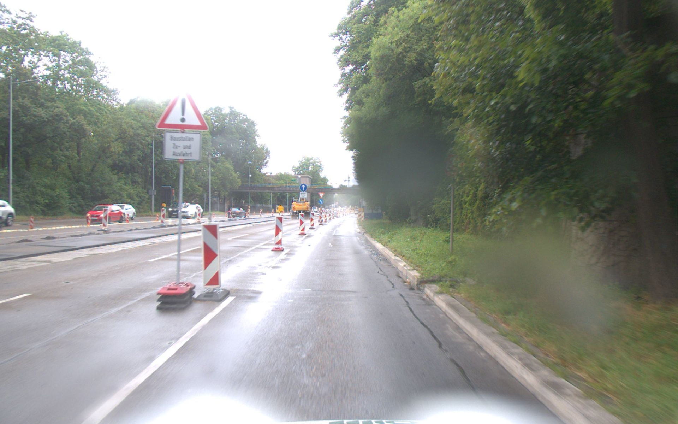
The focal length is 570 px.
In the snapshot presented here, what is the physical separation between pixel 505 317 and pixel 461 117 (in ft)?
9.61

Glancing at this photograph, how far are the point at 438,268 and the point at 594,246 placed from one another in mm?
3551

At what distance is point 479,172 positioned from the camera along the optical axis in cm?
873

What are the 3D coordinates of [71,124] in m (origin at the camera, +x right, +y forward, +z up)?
(-21.99, 45.94, 6.44)

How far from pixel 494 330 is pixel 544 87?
110 inches

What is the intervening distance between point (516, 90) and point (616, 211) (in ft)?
12.1

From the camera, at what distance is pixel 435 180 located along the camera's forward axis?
33549 mm

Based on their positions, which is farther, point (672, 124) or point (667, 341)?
point (672, 124)

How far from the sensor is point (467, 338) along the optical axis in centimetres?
697

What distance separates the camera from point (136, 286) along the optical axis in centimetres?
1098

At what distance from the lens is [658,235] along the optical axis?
744cm

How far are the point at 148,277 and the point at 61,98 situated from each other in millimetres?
46972

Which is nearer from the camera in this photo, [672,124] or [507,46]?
[507,46]

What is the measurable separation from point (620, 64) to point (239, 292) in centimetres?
689

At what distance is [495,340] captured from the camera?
250 inches

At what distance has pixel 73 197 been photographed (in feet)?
179

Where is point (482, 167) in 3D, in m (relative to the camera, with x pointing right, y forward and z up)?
(2.00, 8.31, 0.57)

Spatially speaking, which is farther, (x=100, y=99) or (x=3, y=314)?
(x=100, y=99)

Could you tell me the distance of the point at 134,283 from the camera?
1143 cm

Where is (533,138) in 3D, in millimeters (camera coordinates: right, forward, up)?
(2735, 8269, 968)

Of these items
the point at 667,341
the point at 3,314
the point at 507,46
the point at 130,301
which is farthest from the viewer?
the point at 130,301

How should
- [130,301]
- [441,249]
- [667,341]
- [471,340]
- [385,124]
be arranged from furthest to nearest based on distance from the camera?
[385,124] → [441,249] → [130,301] → [471,340] → [667,341]

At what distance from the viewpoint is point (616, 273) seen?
9.45 metres
